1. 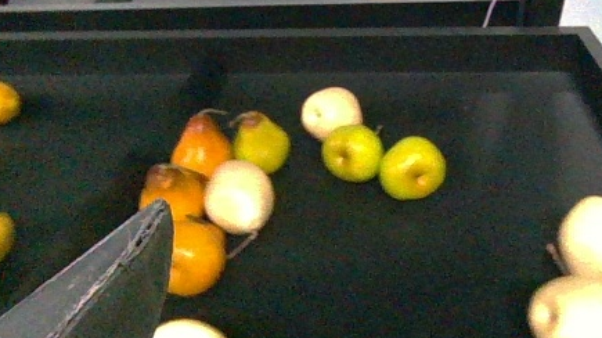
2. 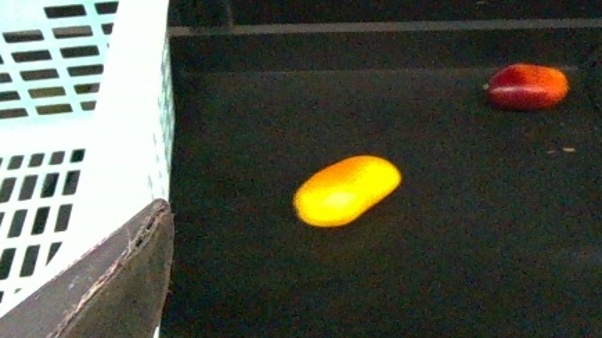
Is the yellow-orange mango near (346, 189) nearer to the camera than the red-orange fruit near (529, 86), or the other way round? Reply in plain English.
In the comparison between the red-orange fruit near (529, 86) and the yellow-orange mango near (346, 189), the closer to the camera is the yellow-orange mango.

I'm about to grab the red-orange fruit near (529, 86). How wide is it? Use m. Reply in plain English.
Measured across, the red-orange fruit near (529, 86) comes to 0.064 m.

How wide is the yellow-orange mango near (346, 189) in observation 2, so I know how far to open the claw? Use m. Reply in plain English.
The physical width of the yellow-orange mango near (346, 189) in observation 2 comes out to 0.061 m.

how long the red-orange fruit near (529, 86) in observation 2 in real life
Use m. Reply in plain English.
The object referred to as the red-orange fruit near (529, 86) in observation 2 is roughly 0.105 m long.

